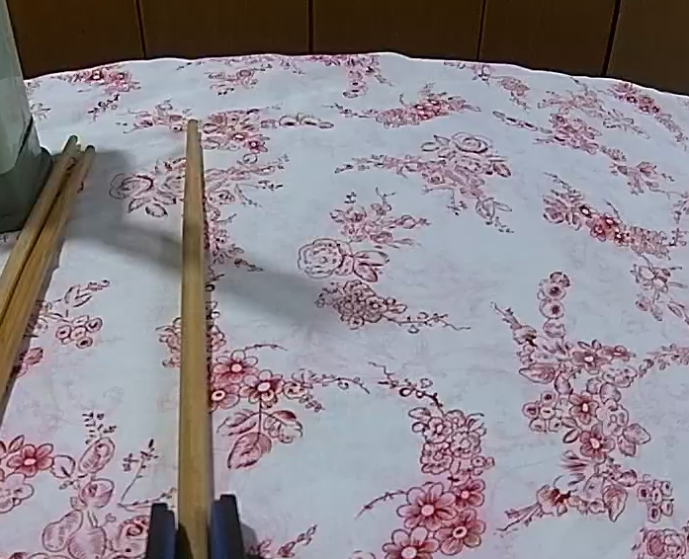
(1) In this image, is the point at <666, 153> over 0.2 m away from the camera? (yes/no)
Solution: yes
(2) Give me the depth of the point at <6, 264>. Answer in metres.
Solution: ~0.180 m
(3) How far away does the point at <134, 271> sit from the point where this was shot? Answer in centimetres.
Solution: ~18.6 cm
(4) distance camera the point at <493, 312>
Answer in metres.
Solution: ~0.189 m
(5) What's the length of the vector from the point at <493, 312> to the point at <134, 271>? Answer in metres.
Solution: ~0.115 m
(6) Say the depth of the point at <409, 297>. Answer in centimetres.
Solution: ~19.0 cm
